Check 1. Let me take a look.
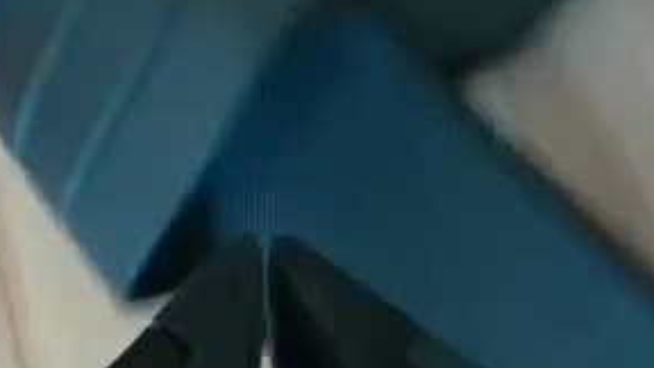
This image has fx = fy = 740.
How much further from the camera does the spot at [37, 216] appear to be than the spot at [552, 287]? About 0.038 meters
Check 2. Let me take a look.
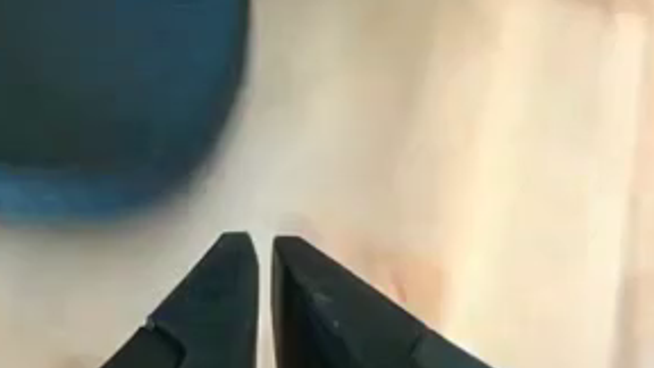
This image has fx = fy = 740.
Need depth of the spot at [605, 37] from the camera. About 0.232 meters
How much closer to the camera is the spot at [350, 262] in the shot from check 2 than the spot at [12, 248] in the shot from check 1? 0.057 meters
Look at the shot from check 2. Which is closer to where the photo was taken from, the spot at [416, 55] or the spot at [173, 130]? The spot at [173, 130]
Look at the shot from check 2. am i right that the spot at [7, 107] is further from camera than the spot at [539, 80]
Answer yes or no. No
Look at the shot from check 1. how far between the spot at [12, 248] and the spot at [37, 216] About 0.014 meters
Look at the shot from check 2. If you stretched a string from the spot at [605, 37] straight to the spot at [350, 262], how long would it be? About 0.107 meters
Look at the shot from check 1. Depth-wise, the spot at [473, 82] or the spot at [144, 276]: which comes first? The spot at [144, 276]
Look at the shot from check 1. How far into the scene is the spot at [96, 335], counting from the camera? About 0.241 meters
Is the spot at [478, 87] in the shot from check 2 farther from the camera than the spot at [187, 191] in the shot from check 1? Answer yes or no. Yes
